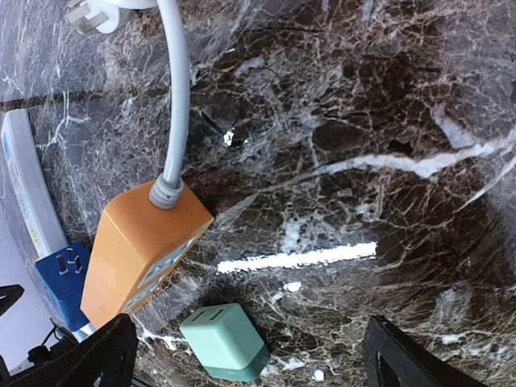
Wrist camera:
which closer to fingertip, the cube at <221, 334> or the white power strip at <43, 226>
Answer: the cube
Am I, at my fingertips, closer than 30 centimetres to the blue plug?
Answer: yes
